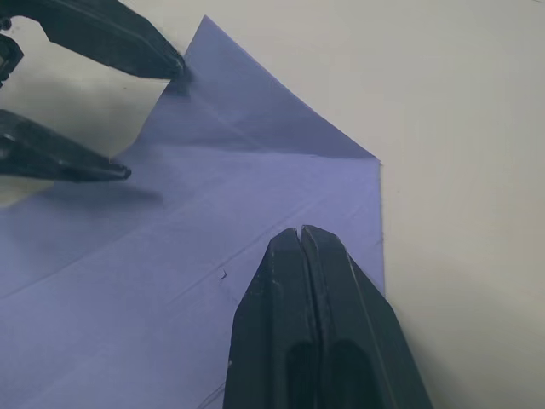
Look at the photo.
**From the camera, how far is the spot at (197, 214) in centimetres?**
About 11.7 centimeters

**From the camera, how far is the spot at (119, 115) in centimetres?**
About 13.8 centimeters

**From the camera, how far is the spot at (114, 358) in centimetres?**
About 9.2 centimeters

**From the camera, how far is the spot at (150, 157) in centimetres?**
About 12.7 centimeters

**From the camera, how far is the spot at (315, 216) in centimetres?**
About 11.1 centimeters

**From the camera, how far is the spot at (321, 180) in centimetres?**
About 11.8 centimeters

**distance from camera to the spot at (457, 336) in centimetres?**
About 8.6 centimeters

